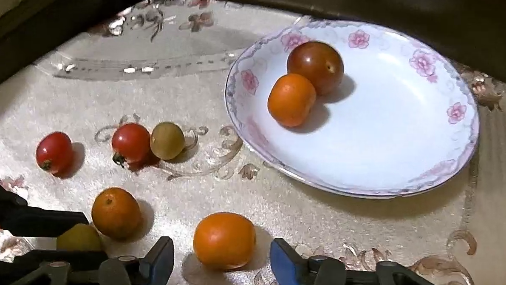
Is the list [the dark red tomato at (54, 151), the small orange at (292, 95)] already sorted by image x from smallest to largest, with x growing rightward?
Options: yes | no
yes

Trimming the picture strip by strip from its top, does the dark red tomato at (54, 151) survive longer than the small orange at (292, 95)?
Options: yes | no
yes

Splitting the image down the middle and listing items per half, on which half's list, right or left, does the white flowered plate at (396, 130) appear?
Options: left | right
right

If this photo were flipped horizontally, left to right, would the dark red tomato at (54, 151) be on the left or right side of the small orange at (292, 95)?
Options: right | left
right

